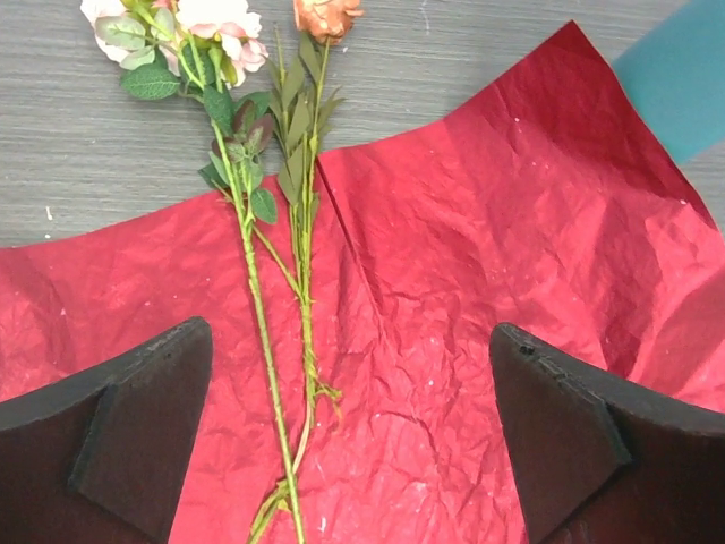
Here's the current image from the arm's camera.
the spot at (577, 257) camera distance = 38.5cm
the spot at (453, 231) depth = 40.8cm
the spot at (197, 234) → the spot at (453, 231) length = 20.4cm
Distance (the spot at (577, 257), the spot at (181, 384)) = 34.1cm
the spot at (7, 268) z distance from camera = 32.2cm
the spot at (181, 384) or the spot at (246, 212) nearer camera = the spot at (181, 384)
distance camera to the spot at (197, 234) = 36.6cm
